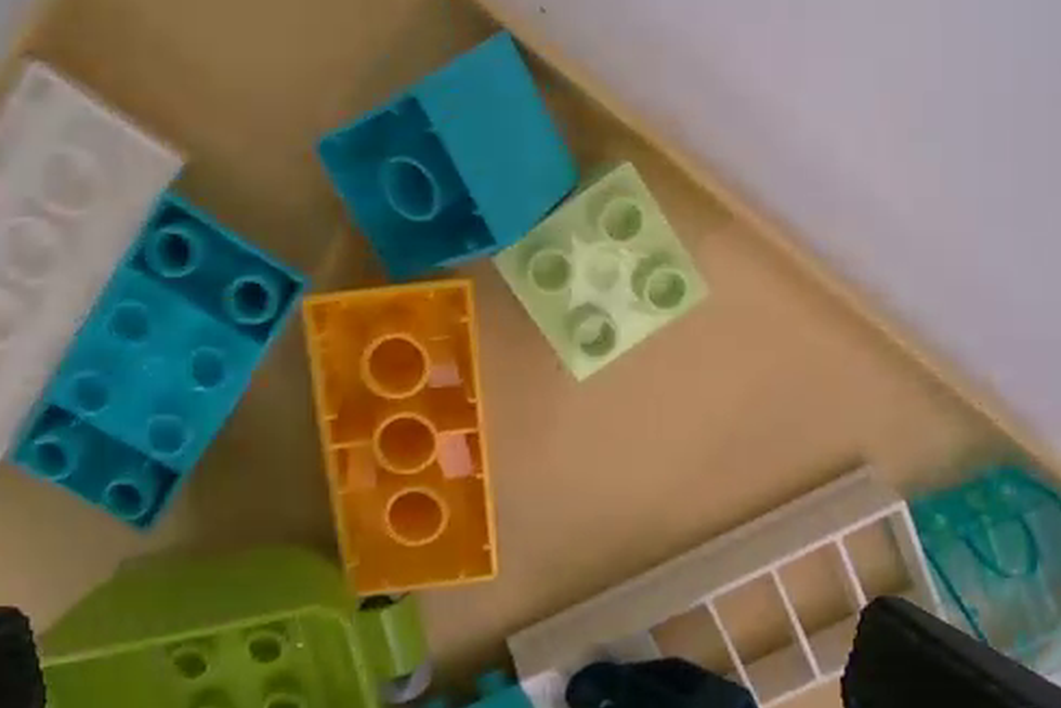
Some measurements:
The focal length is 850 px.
Q1. Camera distance of the orange block located at column 401, row 436? Use a full sentence.
A1. From the lens, the orange block located at column 401, row 436 is about 17.4 centimeters away.

Q2. Quick check: width of the orange block located at column 401, row 436? Use a full sentence.
A2. The true width of the orange block located at column 401, row 436 is 3.2 centimeters.

